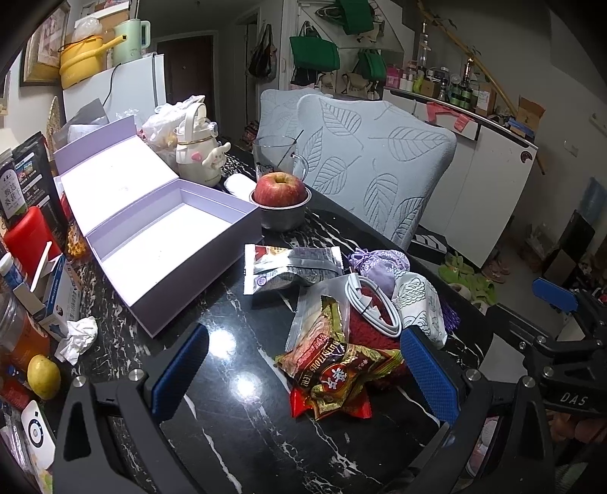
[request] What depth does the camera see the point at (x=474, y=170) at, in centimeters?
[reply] 108.7 centimeters or so.
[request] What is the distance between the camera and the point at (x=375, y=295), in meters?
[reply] 0.237 meters.
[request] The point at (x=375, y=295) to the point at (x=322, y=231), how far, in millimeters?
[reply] Roughly 173 millimeters.
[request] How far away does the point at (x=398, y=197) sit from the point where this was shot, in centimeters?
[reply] It's 46.0 centimeters away.
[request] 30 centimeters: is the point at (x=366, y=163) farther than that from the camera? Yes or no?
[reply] yes
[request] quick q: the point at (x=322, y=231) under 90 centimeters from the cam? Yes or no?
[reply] yes
